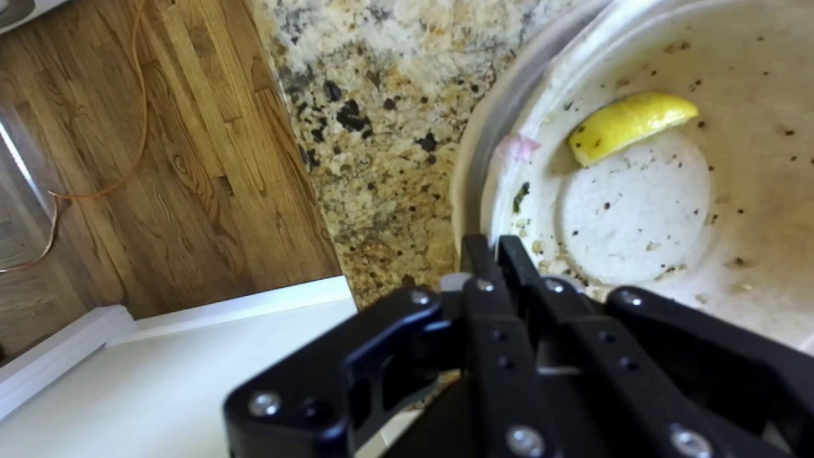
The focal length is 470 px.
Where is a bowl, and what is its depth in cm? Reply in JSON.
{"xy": [679, 220], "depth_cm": 22.6}
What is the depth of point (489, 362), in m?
0.09
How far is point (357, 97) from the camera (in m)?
0.28
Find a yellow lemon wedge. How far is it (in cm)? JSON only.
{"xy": [648, 112], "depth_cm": 19.8}
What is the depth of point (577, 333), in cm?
9.9
